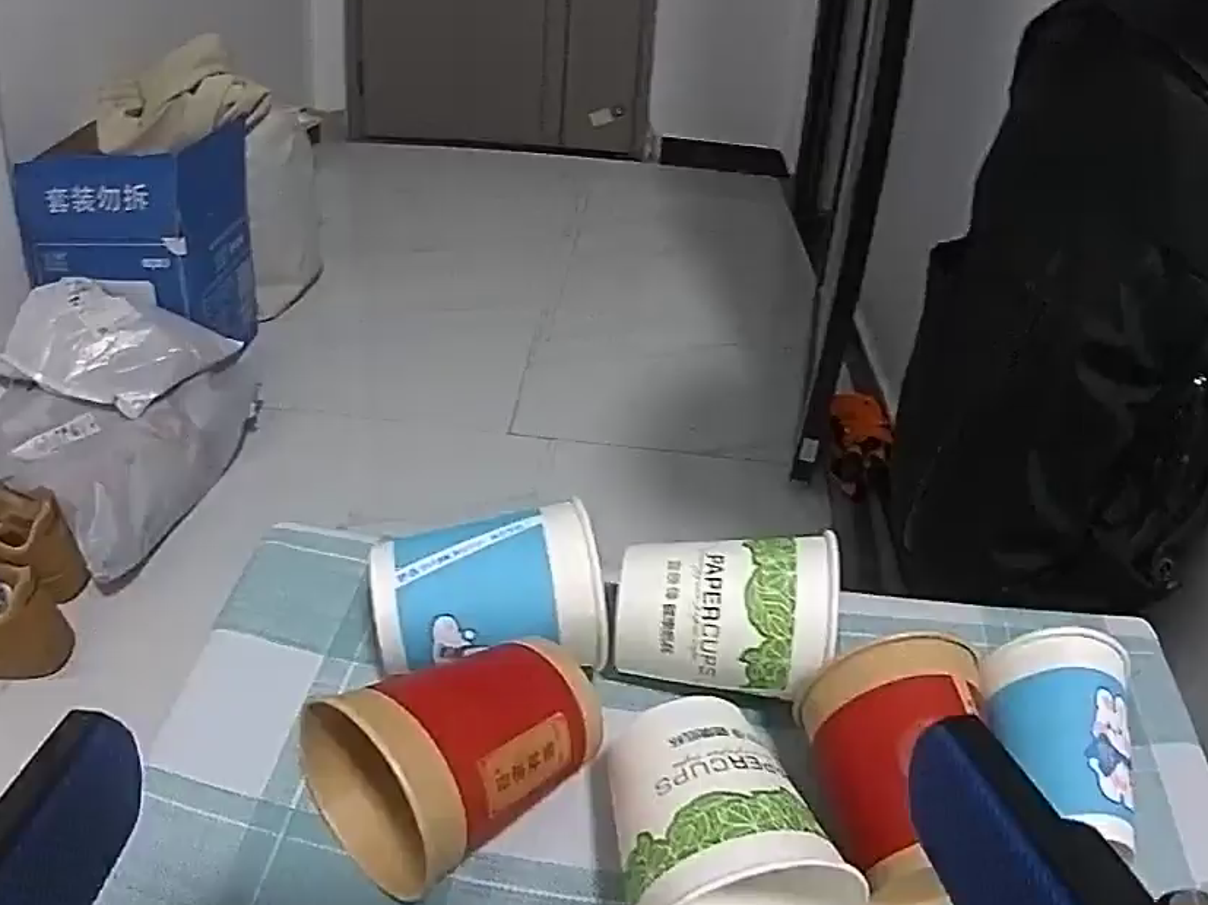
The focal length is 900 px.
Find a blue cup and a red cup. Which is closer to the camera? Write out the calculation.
Blue cup: at (519, 574), depth ≈ 32.2 cm
Red cup: at (884, 692), depth ≈ 27.5 cm
Depths: 27.5 < 32.2
Closer to the camera: red cup
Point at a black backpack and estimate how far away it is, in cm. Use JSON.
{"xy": [1094, 324], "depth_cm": 41.0}
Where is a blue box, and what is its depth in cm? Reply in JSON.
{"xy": [113, 218], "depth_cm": 112.5}
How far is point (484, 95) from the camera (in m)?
2.367
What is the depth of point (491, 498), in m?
1.152
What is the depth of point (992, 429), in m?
0.507
